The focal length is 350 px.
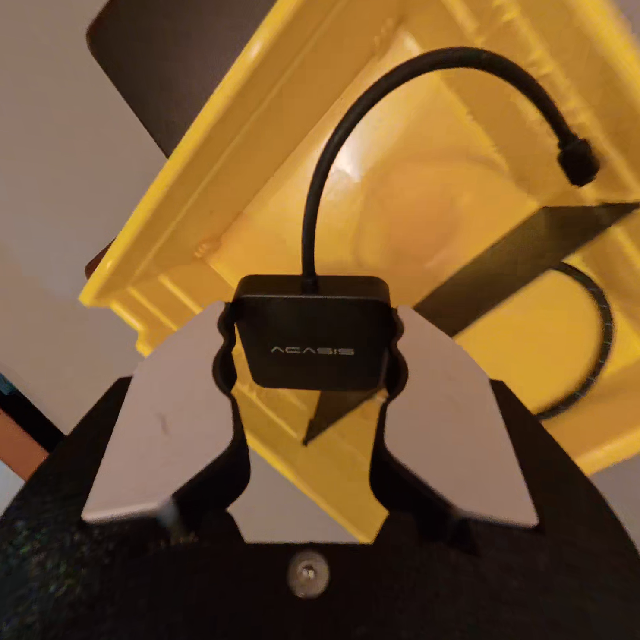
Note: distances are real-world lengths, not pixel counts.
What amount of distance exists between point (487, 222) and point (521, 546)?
20.7cm

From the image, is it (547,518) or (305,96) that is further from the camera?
(305,96)

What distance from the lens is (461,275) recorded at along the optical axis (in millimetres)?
226

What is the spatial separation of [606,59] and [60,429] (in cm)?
46.1

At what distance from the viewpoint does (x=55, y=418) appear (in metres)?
0.335

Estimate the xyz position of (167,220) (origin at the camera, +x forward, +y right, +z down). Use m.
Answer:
(0.166, -0.073, -0.047)

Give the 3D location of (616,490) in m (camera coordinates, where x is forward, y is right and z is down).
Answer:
(0.287, 0.243, 0.141)

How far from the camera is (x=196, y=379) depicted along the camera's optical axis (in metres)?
0.087

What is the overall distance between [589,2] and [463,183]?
111 mm

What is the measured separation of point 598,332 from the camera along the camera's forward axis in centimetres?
24.1

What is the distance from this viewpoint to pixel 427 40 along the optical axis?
7.41 inches

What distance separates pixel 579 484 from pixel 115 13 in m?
0.309

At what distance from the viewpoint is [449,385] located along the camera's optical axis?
0.088 meters

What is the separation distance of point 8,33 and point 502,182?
0.321 m

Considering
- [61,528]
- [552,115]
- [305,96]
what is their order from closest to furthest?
[61,528] → [552,115] → [305,96]

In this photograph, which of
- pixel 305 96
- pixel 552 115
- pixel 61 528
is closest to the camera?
pixel 61 528

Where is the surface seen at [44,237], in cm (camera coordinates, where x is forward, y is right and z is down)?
(26.8, -21.5, -6.3)

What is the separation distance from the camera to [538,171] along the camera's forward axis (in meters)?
0.192

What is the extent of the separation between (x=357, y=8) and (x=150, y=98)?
0.482 feet

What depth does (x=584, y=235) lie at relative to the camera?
0.516 feet

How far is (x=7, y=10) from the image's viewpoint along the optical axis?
0.217 meters
